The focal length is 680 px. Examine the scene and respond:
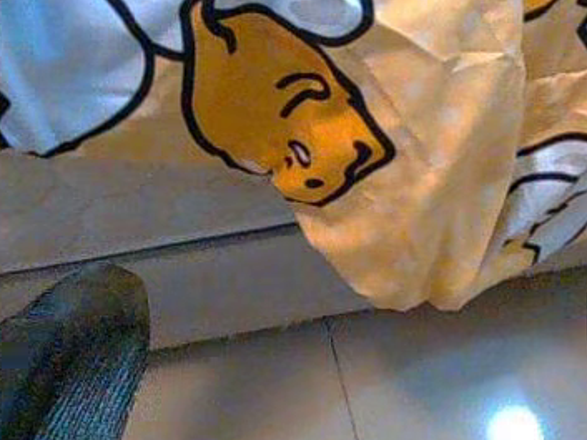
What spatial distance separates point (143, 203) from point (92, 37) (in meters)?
0.179

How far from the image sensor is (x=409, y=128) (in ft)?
1.164

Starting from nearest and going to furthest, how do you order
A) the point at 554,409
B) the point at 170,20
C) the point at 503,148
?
the point at 170,20, the point at 503,148, the point at 554,409

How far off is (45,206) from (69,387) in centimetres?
42.4

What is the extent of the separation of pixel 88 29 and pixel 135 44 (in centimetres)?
2.2

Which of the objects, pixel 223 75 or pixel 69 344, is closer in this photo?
pixel 69 344

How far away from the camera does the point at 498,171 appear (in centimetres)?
40.7

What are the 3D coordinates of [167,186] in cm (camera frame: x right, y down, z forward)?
(-8.9, -2.3, 47.9)

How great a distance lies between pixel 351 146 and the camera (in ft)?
1.233

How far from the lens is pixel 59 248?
0.519 m

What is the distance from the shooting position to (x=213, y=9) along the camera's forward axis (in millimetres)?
323

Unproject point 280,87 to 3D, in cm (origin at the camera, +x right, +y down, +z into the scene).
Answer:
(-0.7, -7.4, 37.5)

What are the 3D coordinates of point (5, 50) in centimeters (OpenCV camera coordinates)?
(-13.9, -8.2, 33.0)

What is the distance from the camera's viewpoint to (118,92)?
35.1 centimetres

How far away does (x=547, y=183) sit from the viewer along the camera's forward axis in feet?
1.512

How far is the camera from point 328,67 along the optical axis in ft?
1.140

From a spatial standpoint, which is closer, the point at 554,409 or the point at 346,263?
the point at 346,263

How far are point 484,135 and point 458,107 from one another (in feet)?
0.100

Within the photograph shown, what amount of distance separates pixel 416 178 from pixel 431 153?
19 millimetres

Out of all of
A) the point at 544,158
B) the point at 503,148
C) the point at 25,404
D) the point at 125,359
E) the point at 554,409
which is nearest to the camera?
the point at 25,404

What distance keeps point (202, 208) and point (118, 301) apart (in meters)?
0.424

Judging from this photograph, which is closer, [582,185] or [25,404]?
[25,404]

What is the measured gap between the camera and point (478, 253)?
0.456 meters
